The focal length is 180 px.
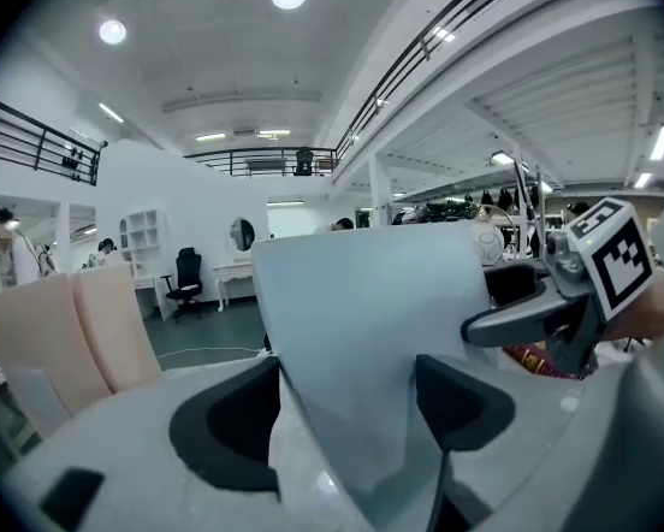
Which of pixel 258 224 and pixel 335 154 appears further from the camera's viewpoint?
pixel 335 154

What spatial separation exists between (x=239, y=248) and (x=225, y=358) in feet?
6.74

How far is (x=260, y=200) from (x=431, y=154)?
3.35 metres

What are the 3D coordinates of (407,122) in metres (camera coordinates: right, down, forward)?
(0.854, -1.714, 1.707)

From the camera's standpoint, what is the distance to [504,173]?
1.02m

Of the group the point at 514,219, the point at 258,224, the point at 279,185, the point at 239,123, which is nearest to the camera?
the point at 514,219

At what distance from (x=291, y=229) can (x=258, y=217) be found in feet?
8.15

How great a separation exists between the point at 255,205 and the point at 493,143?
4.30m

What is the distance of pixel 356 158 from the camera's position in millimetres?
3177

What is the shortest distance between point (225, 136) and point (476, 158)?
8.32 m

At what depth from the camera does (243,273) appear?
2.85 metres

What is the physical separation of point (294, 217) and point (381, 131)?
155.27 inches

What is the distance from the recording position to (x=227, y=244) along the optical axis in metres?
3.06

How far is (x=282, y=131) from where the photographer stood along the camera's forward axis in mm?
6292

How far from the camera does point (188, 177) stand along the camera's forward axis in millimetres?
2679

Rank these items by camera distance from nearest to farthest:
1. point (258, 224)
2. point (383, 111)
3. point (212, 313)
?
point (383, 111) < point (212, 313) < point (258, 224)

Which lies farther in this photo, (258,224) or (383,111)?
(258,224)

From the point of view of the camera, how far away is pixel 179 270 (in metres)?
2.72

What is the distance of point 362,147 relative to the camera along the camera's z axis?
9.269 feet

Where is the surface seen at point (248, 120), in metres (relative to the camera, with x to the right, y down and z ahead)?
(-3.269, -5.463, 5.561)

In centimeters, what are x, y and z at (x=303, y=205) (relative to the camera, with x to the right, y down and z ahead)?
(-91.9, -194.3, 566.0)

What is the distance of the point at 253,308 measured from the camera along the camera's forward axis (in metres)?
2.89

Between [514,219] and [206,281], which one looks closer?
[514,219]
